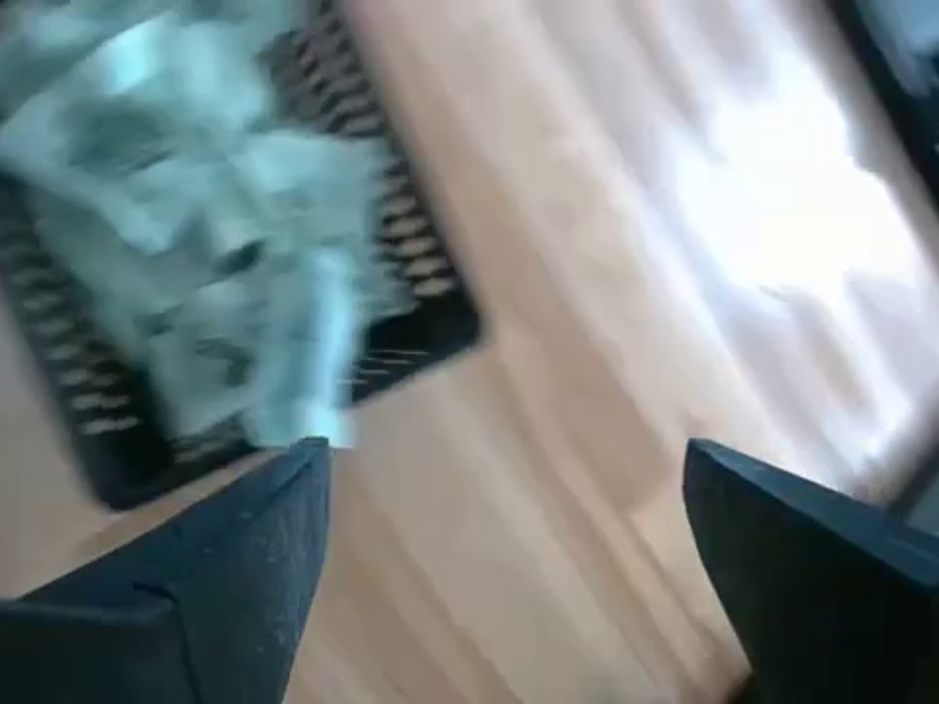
Q1. What's the forward offset of the black tray at x=135, y=466 from the fingertips along the tool axis?
A1. approximately 0.046 metres

Q2. Where's the black tray at x=135, y=466 relative to the claw, left or right?
A2. left

Q3. How far do you have to raise or lower the gripper, in its own frame, to point straight at the black tray at x=135, y=466?
A3. 0.029 metres down

